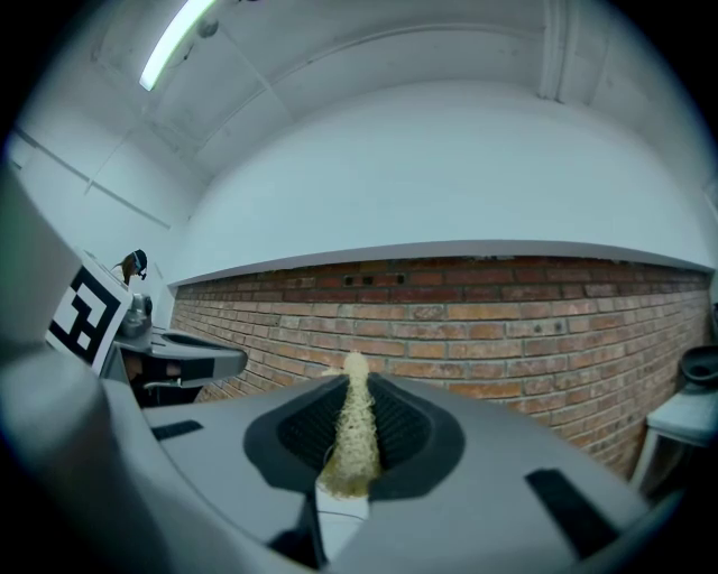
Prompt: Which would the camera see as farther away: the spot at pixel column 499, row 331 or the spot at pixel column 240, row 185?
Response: the spot at pixel column 240, row 185

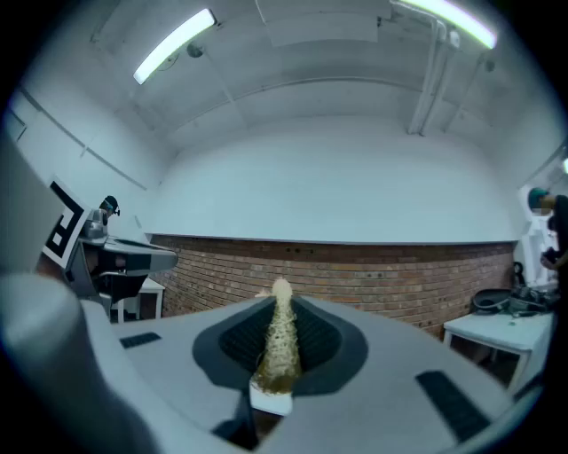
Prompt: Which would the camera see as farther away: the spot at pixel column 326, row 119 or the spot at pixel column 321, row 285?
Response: the spot at pixel column 326, row 119

